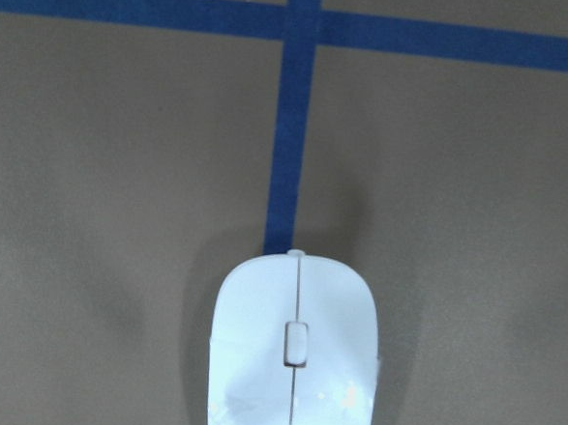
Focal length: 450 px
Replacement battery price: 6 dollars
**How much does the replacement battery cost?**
6 dollars

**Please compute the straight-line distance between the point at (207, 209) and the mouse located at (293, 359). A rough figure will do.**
0.06 metres.

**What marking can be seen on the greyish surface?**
Straight blue lines

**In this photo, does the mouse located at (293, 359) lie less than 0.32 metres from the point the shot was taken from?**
Yes.

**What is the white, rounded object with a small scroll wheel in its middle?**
A computer mouse

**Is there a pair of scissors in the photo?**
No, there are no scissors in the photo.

